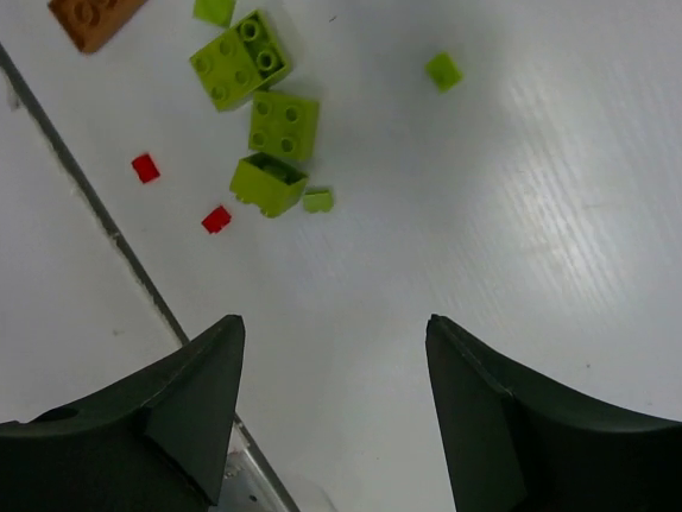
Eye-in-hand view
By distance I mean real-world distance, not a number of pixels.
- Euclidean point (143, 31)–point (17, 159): 129 mm
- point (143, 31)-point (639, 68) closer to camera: Point (639, 68)
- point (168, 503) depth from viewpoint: 83 mm
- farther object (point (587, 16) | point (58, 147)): Point (58, 147)
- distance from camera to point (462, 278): 270 mm
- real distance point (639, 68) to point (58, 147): 341 mm
